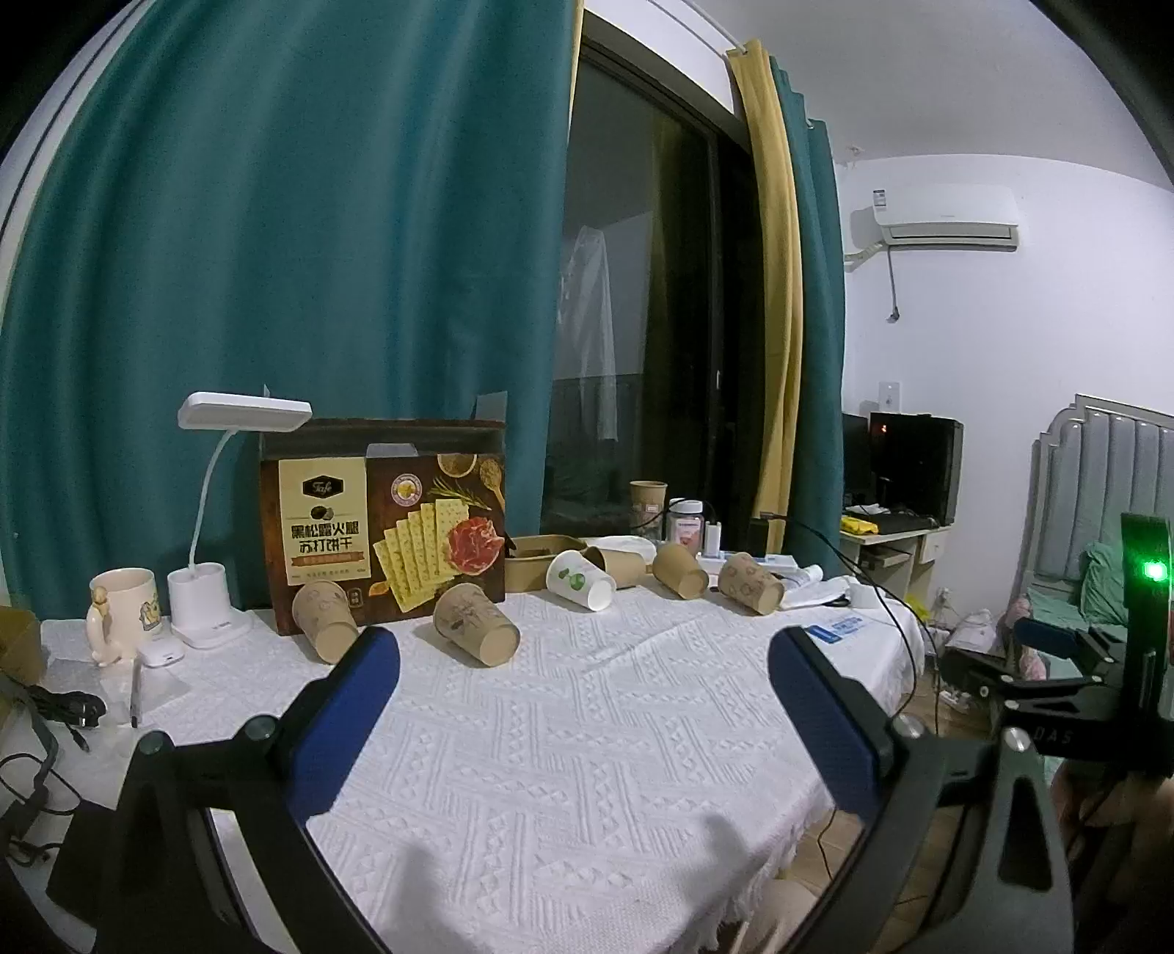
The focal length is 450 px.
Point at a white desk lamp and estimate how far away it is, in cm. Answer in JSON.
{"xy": [205, 617], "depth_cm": 40.5}
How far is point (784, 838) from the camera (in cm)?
24.0
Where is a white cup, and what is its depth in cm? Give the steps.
Location: (572, 574)
Edge pixels: (550, 564), (614, 596)
Size in pixels = sqrt((614 - 550)^2 + (596 - 564)^2) = 72 px
Real size: about 10.4 cm
Depth = focal length * real size / size in pixels = 450 * 10.4 / 72 = 65.0 cm
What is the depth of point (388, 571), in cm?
54.5
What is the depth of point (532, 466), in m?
0.77
